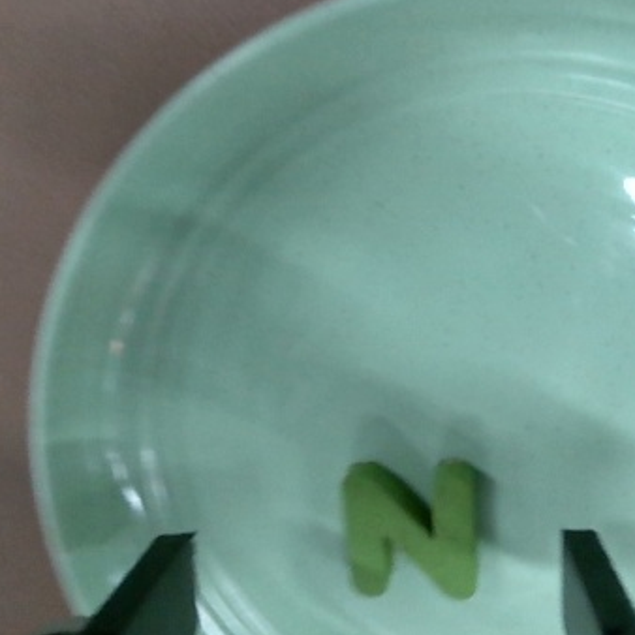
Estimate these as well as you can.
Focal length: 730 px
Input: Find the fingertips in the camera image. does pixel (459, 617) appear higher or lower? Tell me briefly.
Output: Pixel (459, 617) is lower in the camera image.
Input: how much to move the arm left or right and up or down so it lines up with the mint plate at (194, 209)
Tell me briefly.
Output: Move 36 millimeters to the left and 77 millimeters up.
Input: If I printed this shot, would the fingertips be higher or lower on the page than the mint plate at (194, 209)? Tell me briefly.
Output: In the shot, the fingertips appear lower than the mint plate at (194, 209).
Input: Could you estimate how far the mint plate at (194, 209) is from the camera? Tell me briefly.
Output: I'd estimate 147 millimeters.
